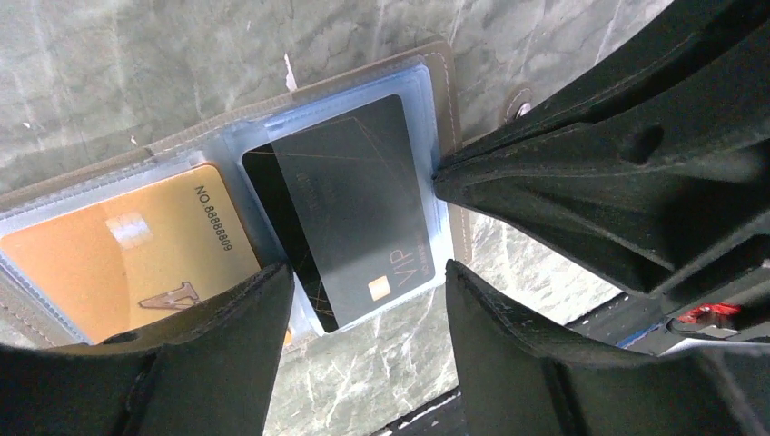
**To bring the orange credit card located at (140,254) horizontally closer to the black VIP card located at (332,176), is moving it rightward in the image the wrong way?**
No.

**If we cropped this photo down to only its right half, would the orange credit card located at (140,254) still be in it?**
No.

